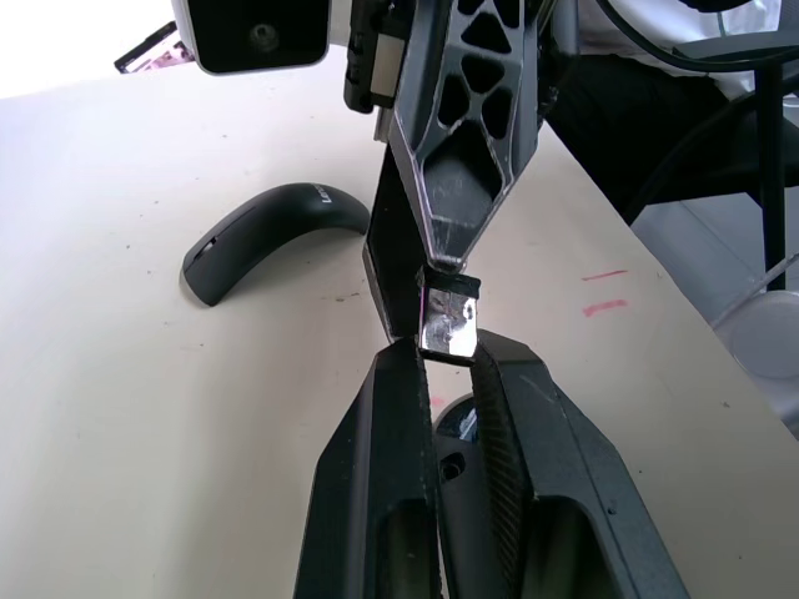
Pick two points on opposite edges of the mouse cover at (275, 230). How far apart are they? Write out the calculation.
Real size: about 10.7 cm
Opposite edges: (183, 275), (349, 195)
Apparent size = sqrt((349 - 183)^2 + (275 - 195)^2) = 184 px
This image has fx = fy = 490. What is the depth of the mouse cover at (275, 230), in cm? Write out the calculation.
Depth = focal length * real size / apparent size = 490 * 10.7 / 184 = 28.5 cm
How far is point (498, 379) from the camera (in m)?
0.077
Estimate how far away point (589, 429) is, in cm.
6.9
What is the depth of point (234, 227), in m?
0.273
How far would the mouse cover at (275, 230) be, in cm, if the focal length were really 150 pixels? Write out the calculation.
Depth = focal length * real size / apparent size = 150 * 10.7 / 184 = 8.7 cm
